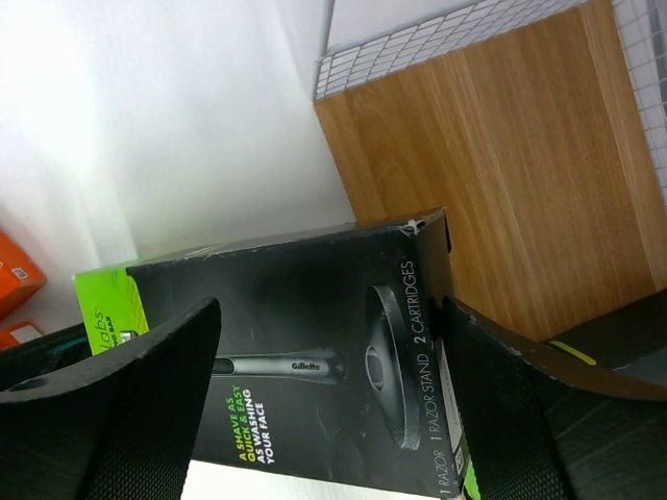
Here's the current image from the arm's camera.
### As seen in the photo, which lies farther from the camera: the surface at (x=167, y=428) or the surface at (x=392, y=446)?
The surface at (x=392, y=446).

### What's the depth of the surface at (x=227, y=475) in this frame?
27.1 centimetres.

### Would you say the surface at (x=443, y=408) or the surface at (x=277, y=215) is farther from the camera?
The surface at (x=277, y=215).

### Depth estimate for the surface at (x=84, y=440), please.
6.9 centimetres.

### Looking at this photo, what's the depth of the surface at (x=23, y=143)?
24.2 centimetres.

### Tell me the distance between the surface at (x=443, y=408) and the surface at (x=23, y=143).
27.4 centimetres.

